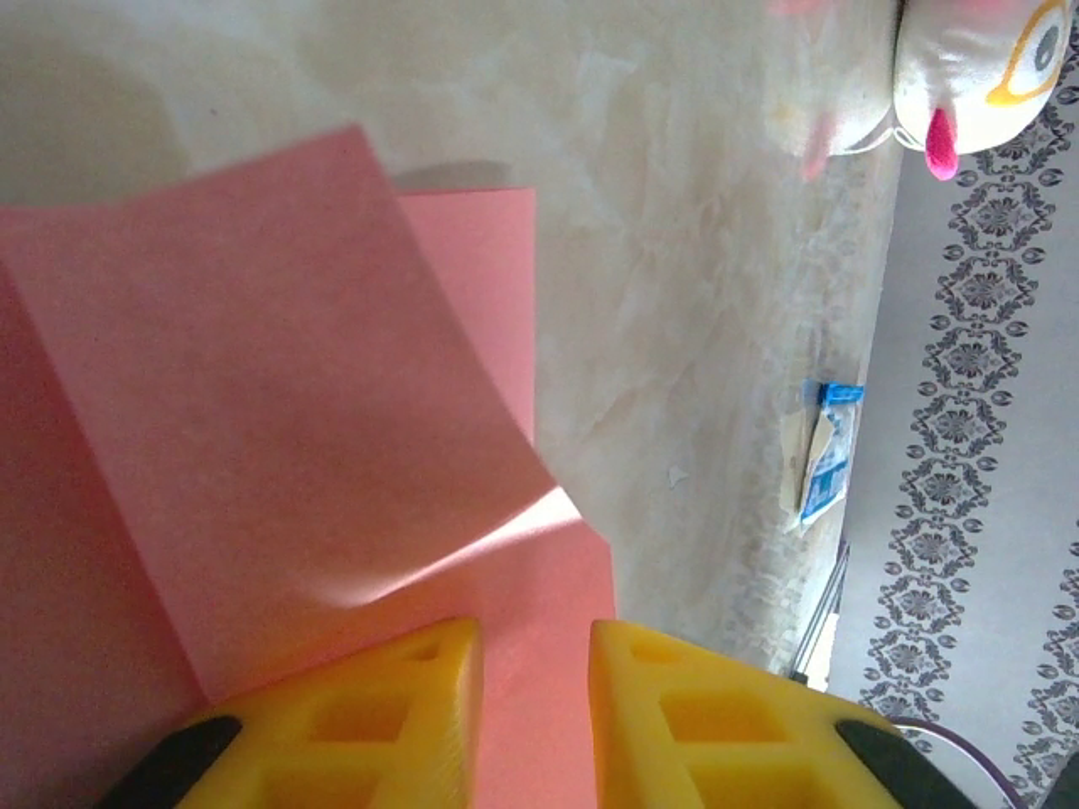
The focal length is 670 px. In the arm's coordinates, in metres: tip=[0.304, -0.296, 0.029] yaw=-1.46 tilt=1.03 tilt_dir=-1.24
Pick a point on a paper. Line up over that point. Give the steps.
Paper: at (253, 422)
Where the gripper would land: (498, 638)
Gap right in the picture ≈ -0.032 m
Gap up in the picture ≈ 0.040 m
Picture right, in the arm's axes = (cos(yaw), sin(yaw)) = (cos(-1.46), sin(-1.46)) = (0.111, -0.994)
Picture up, in the arm's axes = (-sin(yaw), cos(yaw)) = (0.994, 0.111)
Move = gap right * picture right + gap up * picture up = -0.032 * (0.111, -0.994) + 0.040 * (0.994, 0.111) = (0.036, 0.036) m
Goal = tip + move = (0.304, -0.296) + (0.036, 0.036) = (0.340, -0.260) m
Distance to move = sqrt(0.036^2 + 0.036^2) = 0.051 m
Lined up already (within 0.02 m)? 0.051 >= 0.02, so no
